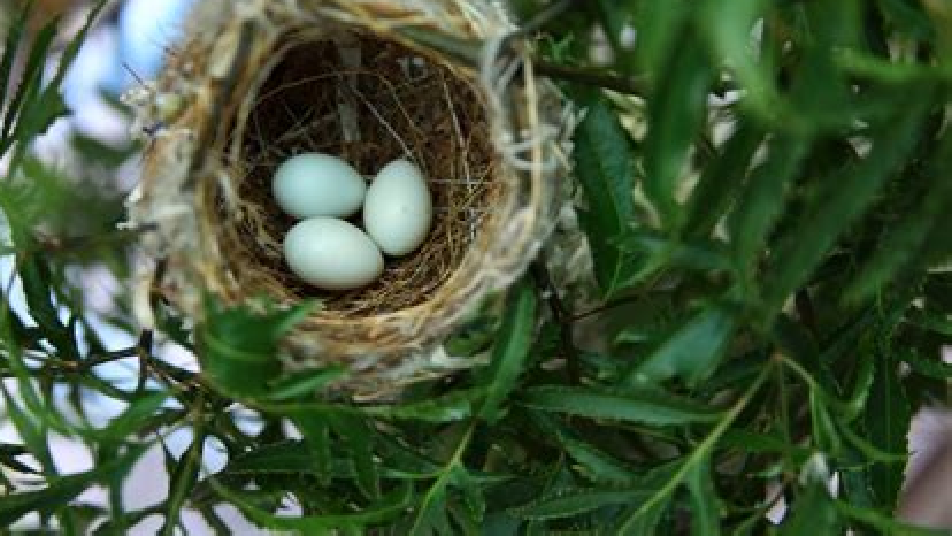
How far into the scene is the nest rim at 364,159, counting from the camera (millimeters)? 396mm
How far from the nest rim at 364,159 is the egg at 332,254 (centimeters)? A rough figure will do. 4cm
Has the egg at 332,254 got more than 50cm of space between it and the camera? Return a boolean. false
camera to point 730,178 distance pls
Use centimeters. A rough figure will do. 29cm
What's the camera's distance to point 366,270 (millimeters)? 365mm
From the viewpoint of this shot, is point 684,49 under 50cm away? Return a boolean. true
